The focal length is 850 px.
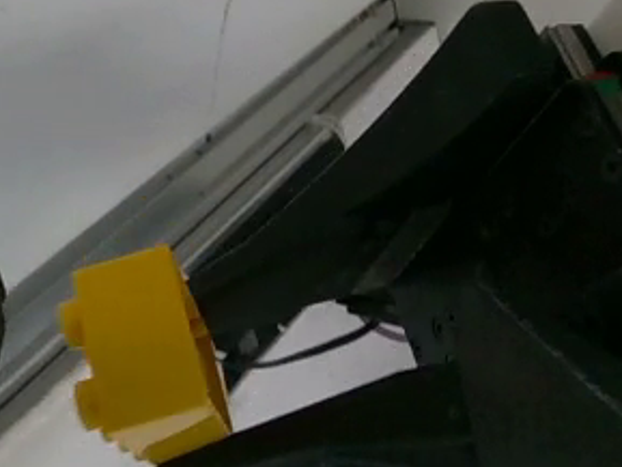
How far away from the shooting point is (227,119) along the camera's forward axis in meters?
0.595

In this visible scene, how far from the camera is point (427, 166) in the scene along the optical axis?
18.0 cm

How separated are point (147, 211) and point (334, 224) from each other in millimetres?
372

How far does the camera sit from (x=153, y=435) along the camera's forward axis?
0.529 ft

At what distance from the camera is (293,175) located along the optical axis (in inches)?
25.69

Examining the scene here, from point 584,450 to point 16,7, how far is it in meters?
0.415

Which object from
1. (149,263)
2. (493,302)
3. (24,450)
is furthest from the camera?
(24,450)

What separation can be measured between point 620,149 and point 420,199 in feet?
0.158

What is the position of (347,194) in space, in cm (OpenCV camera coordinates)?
(0.8, -0.9, 18.9)

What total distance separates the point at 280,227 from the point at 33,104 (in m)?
0.304

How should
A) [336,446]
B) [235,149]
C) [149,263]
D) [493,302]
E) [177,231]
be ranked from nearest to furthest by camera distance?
[493,302], [149,263], [336,446], [177,231], [235,149]

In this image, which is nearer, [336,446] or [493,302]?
[493,302]

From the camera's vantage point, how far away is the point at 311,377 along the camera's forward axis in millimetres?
727

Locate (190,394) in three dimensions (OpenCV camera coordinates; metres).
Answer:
(-0.022, 0.029, 0.151)

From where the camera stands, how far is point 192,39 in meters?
0.550

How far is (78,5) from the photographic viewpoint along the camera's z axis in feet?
1.538

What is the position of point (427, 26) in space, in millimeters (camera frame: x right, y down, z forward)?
(111, -200, 816)

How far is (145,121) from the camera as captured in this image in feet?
1.724

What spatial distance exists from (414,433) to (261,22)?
0.480 m

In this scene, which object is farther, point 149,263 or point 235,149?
point 235,149

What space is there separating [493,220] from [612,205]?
36 mm

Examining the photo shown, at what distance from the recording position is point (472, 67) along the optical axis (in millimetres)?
170

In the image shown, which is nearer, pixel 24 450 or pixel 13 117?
pixel 13 117
